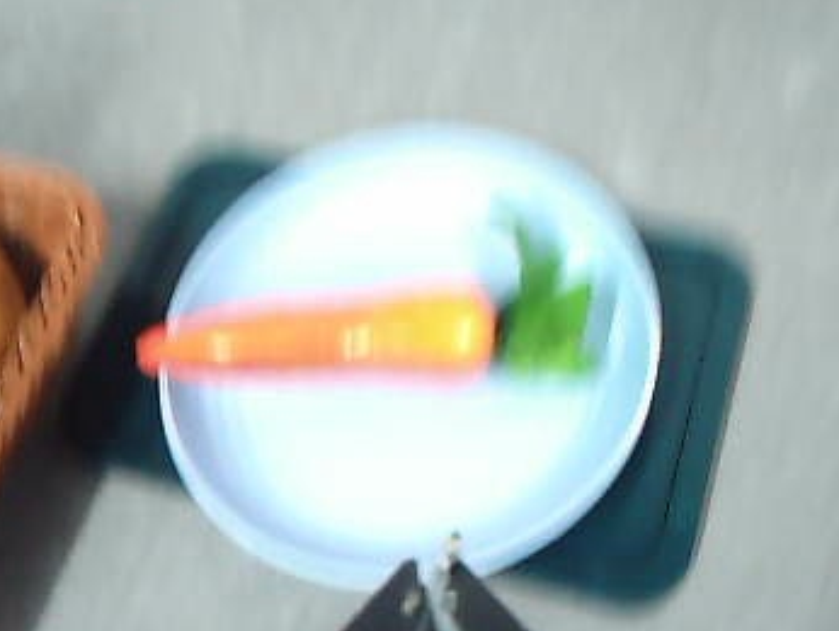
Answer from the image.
How wide is the carrot from the gripper's point of view? A rough figure will do. 0.03 meters
Quick one: depth of the plate? A rough figure will do. 0.44 meters
